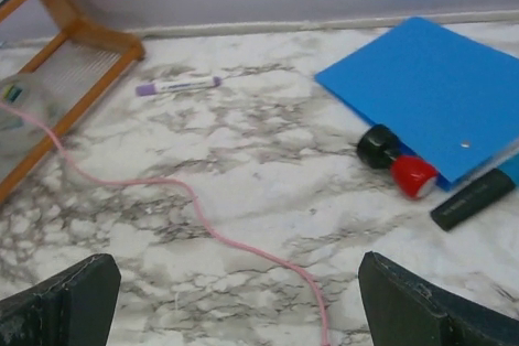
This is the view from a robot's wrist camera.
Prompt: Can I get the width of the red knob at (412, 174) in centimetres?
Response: ~4.2 centimeters

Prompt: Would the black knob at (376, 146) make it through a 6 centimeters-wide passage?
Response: Yep

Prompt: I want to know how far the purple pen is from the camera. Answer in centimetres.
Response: ~58.4 centimeters

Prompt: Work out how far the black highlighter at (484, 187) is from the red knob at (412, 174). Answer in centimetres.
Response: ~6.3 centimeters

